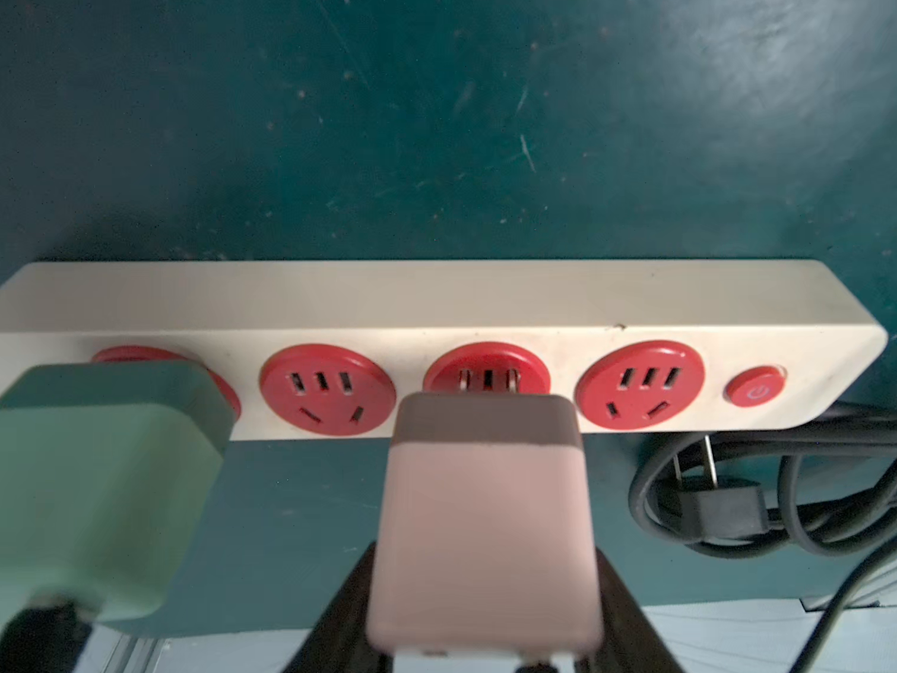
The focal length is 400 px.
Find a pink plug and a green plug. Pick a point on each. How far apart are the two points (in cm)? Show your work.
Pink plug: at (482, 532), depth ~ 7.2 cm
Green plug: at (64, 489), depth ~ 7.3 cm
Difference across the image ~ 7.7 cm
Depth difference = 7.3 - 7.2 = 0.1 cm
Total distance = sqrt(difference across the image**2 + depth difference**2) = sqrt(7.7**2 + 0.1**2) = 7.7 cm
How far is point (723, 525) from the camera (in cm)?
15.7
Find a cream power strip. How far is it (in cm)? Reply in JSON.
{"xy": [415, 303], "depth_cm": 10.5}
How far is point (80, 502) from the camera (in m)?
0.071
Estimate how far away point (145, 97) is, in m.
0.086
